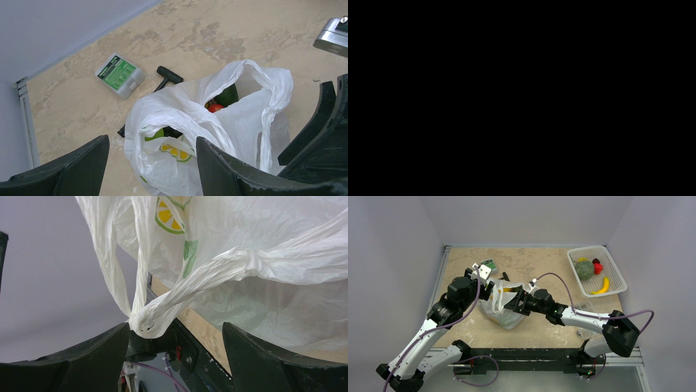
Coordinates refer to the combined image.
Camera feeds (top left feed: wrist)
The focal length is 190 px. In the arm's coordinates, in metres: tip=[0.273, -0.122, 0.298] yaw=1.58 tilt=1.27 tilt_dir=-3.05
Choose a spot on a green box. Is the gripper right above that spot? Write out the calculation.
Green box: pixel (119, 75)
Spot straight below the gripper: (193, 173)
Error right in the image ≈ -0.164 m
Error up in the image ≈ 0.236 m
Image right, in the arm's axes = (cos(yaw), sin(yaw)) = (cos(1.58), sin(1.58)) = (-0.009, 1.000)
Image up, in the arm's axes = (-sin(yaw), cos(yaw)) = (-1.000, -0.009)
Move = error right × image right + error up × image up = -0.164 × (-0.009, 1.000) + 0.236 × (-1.000, -0.009) = (-0.235, -0.166) m
Goal = tip + move = (0.273, -0.122) + (-0.235, -0.166) = (0.038, -0.288) m
Length of the move = √((-0.235)² + (-0.166)²) = 0.288 m
Lined up (within 0.02 m)? 0.288 ≥ 0.02, so no
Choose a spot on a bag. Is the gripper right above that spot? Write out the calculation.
Bag: pixel (219, 134)
Spot straight below the gripper: (193, 173)
Error right in the image ≈ 0.056 m
Error up in the image ≈ 0.028 m
Image right, in the arm's axes = (cos(yaw), sin(yaw)) = (cos(1.58), sin(1.58)) = (-0.009, 1.000)
Image up, in the arm's axes = (-sin(yaw), cos(yaw)) = (-1.000, -0.009)
Move = error right × image right + error up × image up = 0.056 × (-0.009, 1.000) + 0.028 × (-1.000, -0.009) = (-0.029, 0.056) m
Goal = tip + move = (0.273, -0.122) + (-0.029, 0.056) = (0.244, -0.066) m
Length of the move = √((-0.029)² + 0.056²) = 0.063 m
Lined up (within 0.02 m)? 0.063 ≥ 0.02, so no
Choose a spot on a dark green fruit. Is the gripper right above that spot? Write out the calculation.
Dark green fruit: pixel (230, 94)
Spot straight below the gripper: (193, 173)
Error right in the image ≈ 0.091 m
Error up in the image ≈ 0.143 m
Image right, in the arm's axes = (cos(yaw), sin(yaw)) = (cos(1.58), sin(1.58)) = (-0.009, 1.000)
Image up, in the arm's axes = (-sin(yaw), cos(yaw)) = (-1.000, -0.009)
Move = error right × image right + error up × image up = 0.091 × (-0.009, 1.000) + 0.143 × (-1.000, -0.009) = (-0.144, 0.090) m
Goal = tip + move = (0.273, -0.122) + (-0.144, 0.090) = (0.129, -0.032) m
Length of the move = √((-0.144)² + 0.090²) = 0.170 m
Lined up (within 0.02 m)? 0.170 ≥ 0.02, so no
